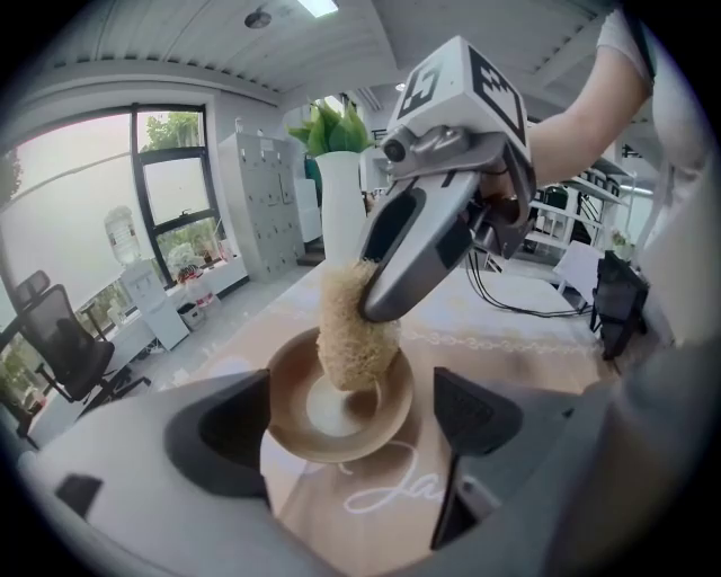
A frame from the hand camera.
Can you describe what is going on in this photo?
A person's arm is guiding a grey hand-held gripper that holds a straw-coloured loofah over a brownish bowl on a table. A white vase with green leaves stands behind it, and another gripper's dark-tipped jaws frame the bottom of the view. The room around it looks like an office or workshop, with large windows, pale lockers and a black office chair.
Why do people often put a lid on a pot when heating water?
A lid keeps the heat in, so the water boils faster.
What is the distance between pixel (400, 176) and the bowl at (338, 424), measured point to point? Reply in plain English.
distance from pixel (400, 176) to the bowl at (338, 424) is roughly 0.21 m
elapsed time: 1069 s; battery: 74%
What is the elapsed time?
The elapsed time is 1069 s.
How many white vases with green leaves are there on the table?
There is one white vase with green leaves.
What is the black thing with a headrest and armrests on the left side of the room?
It is an office chair.
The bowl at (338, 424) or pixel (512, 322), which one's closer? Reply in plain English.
Between pixel (512, 322) and the bowl at (338, 424), the one more in the foreground is the bowl at (338, 424).
